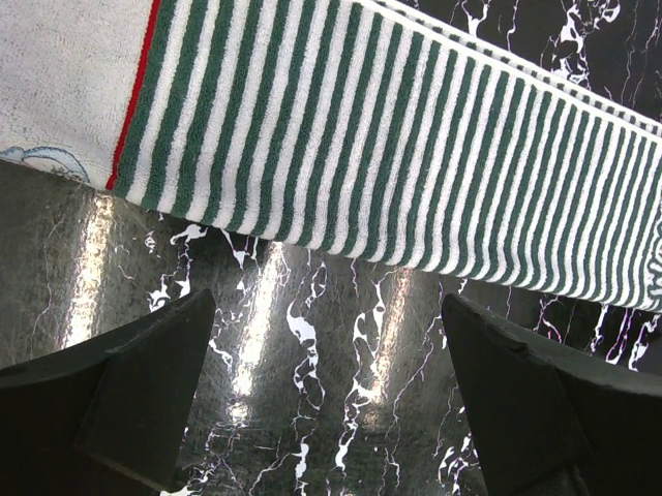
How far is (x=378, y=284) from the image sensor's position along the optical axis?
1.020ft

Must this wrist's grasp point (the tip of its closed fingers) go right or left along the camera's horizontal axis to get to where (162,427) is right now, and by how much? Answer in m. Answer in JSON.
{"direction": "left", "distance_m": 0.043}

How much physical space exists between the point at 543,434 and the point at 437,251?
0.764ft

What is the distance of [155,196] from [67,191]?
0.058m

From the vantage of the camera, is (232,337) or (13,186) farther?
(232,337)

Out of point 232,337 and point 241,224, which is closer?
point 241,224

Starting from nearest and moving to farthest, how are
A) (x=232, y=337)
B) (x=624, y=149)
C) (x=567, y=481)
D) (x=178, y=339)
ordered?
1. (x=567, y=481)
2. (x=178, y=339)
3. (x=232, y=337)
4. (x=624, y=149)

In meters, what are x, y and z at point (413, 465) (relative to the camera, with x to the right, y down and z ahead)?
(0.070, 0.187, 0.349)

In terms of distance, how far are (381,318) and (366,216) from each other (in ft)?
0.275

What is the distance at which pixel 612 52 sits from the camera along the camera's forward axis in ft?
1.176

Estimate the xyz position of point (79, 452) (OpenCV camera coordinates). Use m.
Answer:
(-0.045, 0.036, 0.072)

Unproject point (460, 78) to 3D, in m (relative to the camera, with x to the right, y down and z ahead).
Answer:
(0.097, -0.132, 0.303)

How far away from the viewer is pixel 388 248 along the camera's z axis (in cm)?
29.0

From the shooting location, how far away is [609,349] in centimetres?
41.7

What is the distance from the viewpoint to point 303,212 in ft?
0.871

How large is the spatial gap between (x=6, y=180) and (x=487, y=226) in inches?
12.93

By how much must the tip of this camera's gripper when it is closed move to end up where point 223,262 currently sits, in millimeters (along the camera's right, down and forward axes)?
(-70, -12, 119)

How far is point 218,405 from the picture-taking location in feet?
0.921

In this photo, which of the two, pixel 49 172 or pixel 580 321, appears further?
pixel 580 321

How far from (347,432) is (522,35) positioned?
350 millimetres

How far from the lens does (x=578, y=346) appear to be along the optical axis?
0.400 meters

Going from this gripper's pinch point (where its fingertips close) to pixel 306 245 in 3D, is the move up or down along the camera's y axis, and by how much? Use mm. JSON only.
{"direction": "up", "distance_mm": 24}

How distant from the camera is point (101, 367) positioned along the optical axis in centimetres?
7.8

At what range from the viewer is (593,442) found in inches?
2.58

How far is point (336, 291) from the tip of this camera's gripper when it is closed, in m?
0.150

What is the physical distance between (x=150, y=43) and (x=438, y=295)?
0.264 meters

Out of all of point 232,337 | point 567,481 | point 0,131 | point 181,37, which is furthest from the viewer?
point 232,337
